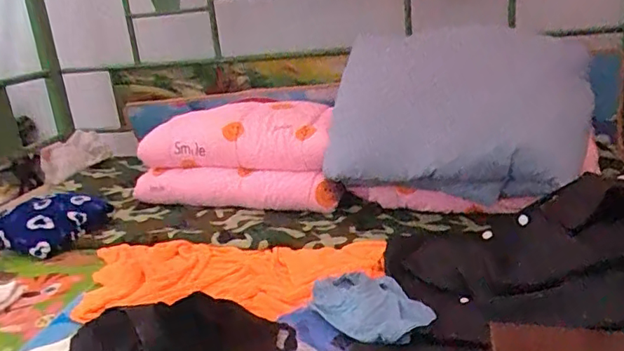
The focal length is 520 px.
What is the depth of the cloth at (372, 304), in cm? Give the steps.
Opposite edges: (326, 279), (407, 342)
Real size: about 20.7 cm
Apparent size = sqrt((407 - 326)^2 + (342 - 279)^2) = 103 px
Depth = focal length * real size / apparent size = 520 * 20.7 / 103 = 104.5 cm
